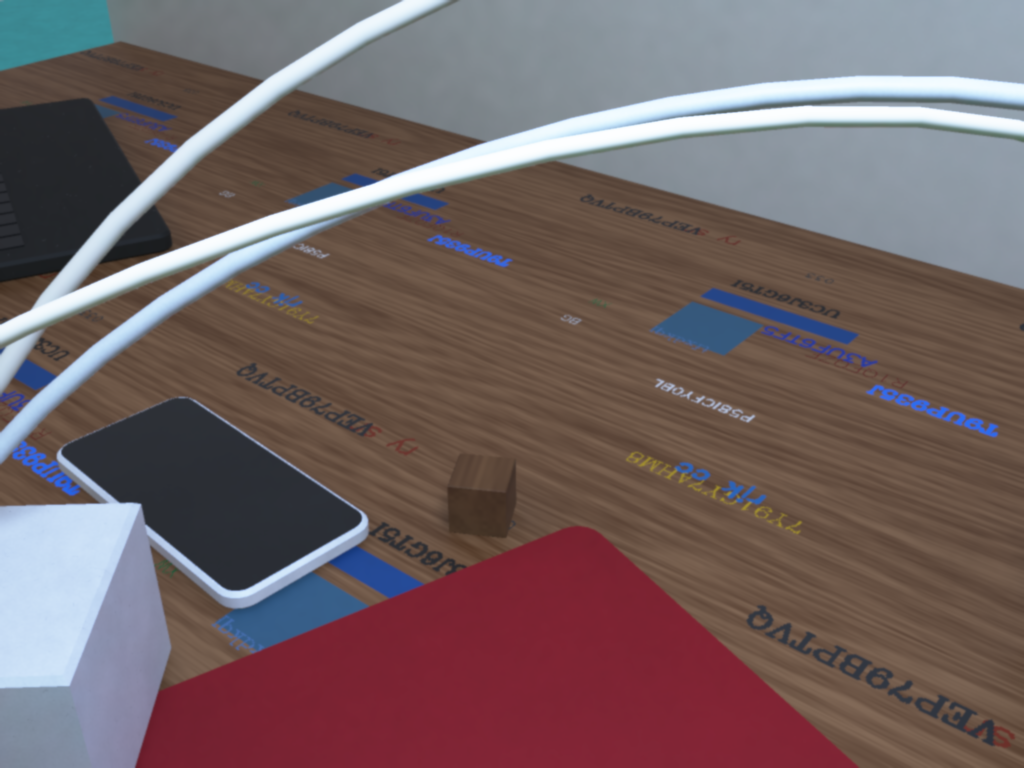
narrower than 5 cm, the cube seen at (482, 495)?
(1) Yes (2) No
(1)

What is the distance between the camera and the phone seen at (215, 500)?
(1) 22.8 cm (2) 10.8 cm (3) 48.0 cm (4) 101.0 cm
(3)

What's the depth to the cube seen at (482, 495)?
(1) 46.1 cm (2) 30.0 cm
(1)

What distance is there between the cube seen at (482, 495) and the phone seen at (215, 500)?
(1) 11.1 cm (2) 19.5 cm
(1)

